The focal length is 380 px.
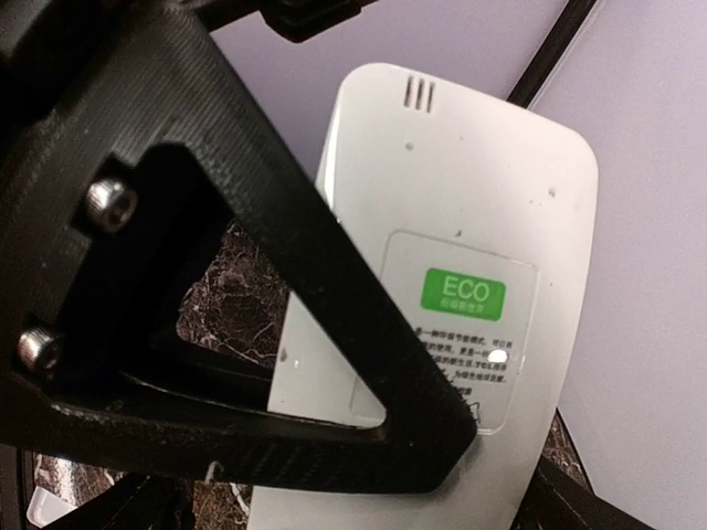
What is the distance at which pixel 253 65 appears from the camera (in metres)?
0.440

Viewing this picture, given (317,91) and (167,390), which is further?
(317,91)

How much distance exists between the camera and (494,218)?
0.056 m

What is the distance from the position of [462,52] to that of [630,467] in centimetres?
71.2

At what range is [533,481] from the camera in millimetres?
67

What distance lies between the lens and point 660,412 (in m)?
0.387

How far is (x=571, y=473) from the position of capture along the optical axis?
0.453 metres

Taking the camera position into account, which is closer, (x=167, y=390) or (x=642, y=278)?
(x=167, y=390)

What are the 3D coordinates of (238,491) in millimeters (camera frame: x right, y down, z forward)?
(-102, 220, 313)

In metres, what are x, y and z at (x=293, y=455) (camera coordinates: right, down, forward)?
(-0.007, 0.026, 0.047)

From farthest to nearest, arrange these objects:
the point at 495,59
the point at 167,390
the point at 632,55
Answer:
the point at 495,59, the point at 632,55, the point at 167,390

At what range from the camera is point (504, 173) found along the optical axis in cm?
5.6

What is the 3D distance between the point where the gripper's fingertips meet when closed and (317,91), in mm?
512

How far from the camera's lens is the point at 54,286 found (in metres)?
0.035

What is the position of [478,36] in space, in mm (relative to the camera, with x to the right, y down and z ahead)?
(218, -367, 505)

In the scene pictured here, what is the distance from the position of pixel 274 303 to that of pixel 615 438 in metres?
0.561

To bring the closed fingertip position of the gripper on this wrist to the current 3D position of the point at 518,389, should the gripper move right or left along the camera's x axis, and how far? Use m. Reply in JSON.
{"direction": "right", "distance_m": 0.030}

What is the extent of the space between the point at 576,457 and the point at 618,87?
59.4 cm

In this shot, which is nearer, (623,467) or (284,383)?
(284,383)

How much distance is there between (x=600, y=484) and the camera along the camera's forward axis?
449mm

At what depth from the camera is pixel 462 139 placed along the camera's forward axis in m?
0.055

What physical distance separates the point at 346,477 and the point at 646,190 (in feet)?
1.951

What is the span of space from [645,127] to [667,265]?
0.205 meters

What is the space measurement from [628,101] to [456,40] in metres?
0.288

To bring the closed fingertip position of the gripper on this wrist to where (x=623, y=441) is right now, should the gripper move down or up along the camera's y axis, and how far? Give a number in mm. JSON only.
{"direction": "down", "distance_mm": 220}

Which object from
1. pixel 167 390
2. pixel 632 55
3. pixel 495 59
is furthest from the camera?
pixel 495 59

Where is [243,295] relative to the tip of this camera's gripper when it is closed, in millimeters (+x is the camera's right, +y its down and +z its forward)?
(-126, -15, 370)
